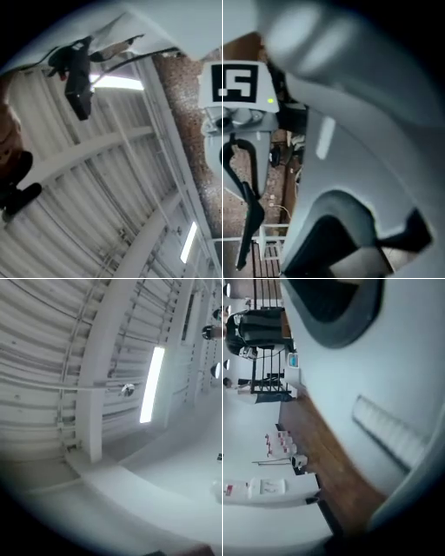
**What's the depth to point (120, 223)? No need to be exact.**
5 feet

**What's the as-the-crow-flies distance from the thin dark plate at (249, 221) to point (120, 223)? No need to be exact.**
7 feet

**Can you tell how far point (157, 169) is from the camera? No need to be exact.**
7 feet

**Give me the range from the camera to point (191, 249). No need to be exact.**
13 feet

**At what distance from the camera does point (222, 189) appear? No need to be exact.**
10 feet

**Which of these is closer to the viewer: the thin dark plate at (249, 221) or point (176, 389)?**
the thin dark plate at (249, 221)

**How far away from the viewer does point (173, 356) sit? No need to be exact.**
8 feet

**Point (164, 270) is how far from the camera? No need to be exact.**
9 feet

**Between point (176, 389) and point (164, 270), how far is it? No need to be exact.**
10 feet

